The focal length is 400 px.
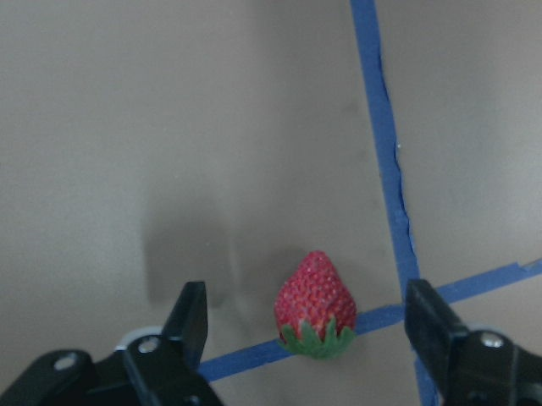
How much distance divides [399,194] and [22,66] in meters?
0.150

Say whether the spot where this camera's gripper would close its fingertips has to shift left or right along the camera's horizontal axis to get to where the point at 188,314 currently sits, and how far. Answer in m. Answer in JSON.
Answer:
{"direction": "left", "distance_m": 0.039}

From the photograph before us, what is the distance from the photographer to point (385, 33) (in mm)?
156

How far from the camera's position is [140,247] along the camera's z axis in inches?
5.97

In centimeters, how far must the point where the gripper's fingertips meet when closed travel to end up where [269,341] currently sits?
2.7

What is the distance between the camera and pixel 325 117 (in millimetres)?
157

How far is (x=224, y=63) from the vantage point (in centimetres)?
14.7

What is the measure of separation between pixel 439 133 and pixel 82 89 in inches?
5.52

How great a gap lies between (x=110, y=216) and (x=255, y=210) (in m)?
0.054

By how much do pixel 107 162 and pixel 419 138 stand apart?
12.4 centimetres

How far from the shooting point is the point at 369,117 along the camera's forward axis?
160 mm

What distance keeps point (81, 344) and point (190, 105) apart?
10.2 centimetres

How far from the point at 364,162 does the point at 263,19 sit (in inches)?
2.67

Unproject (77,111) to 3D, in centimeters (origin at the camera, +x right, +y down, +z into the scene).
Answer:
(-7.1, -3.2, 14.0)

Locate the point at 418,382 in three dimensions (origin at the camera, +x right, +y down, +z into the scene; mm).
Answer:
(66, 84, 184)

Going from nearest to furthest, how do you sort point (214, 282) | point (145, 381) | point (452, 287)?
point (145, 381)
point (214, 282)
point (452, 287)

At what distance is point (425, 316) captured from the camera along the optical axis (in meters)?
0.127

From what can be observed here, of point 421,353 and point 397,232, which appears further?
point 397,232

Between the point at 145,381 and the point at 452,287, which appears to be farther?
the point at 452,287

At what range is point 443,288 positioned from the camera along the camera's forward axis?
0.587ft

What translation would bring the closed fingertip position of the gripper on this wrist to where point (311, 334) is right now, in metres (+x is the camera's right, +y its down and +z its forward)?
(0.000, 0.008, -0.019)

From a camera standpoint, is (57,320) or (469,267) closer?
(57,320)

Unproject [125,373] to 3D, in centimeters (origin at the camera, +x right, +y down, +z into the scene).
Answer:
(-3.8, 4.3, 10.0)

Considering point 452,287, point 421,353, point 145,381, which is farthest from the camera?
point 452,287

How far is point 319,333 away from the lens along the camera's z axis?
0.140 meters

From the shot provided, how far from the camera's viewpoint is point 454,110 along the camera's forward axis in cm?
16.7

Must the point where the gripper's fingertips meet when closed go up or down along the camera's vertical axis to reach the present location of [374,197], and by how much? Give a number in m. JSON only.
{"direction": "up", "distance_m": 0.040}
